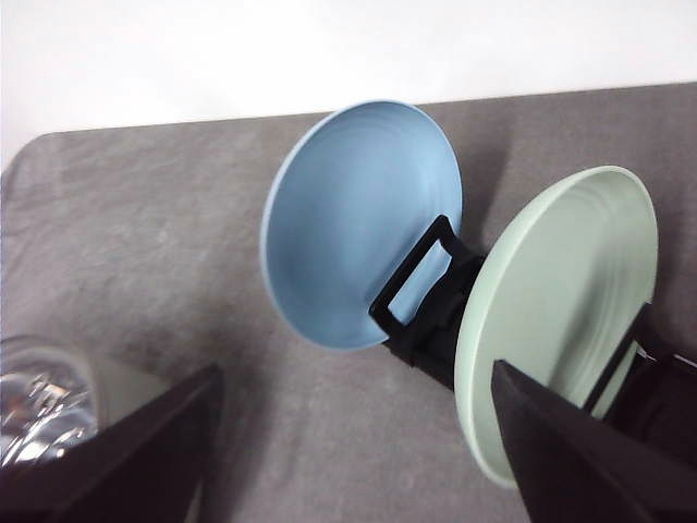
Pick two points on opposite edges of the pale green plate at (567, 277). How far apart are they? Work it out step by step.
Real span ~ 18.5 cm
Opposite edges: (465, 434), (635, 177)
Span in pixels = sqrt((635 - 465)**2 + (434 - 177)**2) = 308 px
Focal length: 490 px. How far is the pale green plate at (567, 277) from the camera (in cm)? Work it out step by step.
Depth = focal length * real span / span in pixels = 490 * 18.5 / 308 = 29.4 cm
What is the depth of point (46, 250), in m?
0.71
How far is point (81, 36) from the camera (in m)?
0.66
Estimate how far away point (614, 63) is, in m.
0.50
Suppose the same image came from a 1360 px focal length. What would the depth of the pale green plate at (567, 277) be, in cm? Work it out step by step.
Depth = focal length * real span / span in pixels = 1360 * 18.5 / 308 = 81.7 cm
